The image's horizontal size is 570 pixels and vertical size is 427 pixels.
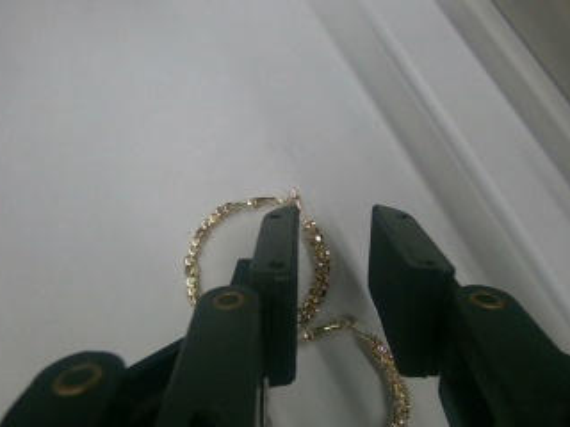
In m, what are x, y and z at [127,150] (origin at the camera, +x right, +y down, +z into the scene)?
(-0.052, -0.021, 0.128)

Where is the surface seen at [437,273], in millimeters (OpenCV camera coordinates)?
(28, 11, 70)

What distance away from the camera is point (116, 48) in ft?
0.454

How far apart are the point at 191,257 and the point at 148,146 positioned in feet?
0.132

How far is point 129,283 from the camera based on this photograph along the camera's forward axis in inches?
4.62

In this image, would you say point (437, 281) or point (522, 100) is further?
point (522, 100)

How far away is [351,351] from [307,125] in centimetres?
7.3

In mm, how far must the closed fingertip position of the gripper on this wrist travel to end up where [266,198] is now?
23

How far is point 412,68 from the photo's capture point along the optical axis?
13.4 centimetres

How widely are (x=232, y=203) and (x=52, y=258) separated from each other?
0.057 m

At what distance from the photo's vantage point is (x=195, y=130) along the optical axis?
0.130 meters

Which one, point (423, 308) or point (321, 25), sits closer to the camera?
point (423, 308)

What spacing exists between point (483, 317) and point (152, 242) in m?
0.094

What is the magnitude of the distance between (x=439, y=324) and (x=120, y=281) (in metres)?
0.091

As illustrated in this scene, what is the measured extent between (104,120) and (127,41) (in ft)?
0.102

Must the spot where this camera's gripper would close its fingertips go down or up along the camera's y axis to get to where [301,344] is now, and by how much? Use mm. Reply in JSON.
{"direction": "down", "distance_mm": 31}

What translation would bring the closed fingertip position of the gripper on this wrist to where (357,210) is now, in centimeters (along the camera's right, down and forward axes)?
(1.1, -0.7, 1.0)

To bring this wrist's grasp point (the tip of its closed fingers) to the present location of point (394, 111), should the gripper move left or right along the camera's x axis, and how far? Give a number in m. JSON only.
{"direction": "right", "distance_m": 0.026}

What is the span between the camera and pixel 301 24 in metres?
0.140

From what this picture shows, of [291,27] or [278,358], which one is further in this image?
[291,27]

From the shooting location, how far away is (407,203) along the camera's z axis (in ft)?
0.401

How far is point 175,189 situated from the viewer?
12.5cm

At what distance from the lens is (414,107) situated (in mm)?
130

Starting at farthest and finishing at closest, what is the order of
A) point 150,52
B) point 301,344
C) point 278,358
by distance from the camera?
point 150,52 → point 301,344 → point 278,358

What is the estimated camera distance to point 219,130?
129 mm

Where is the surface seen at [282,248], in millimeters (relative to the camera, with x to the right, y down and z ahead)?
(0, 7, 77)

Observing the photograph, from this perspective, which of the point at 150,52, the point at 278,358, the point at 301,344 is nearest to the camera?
the point at 278,358
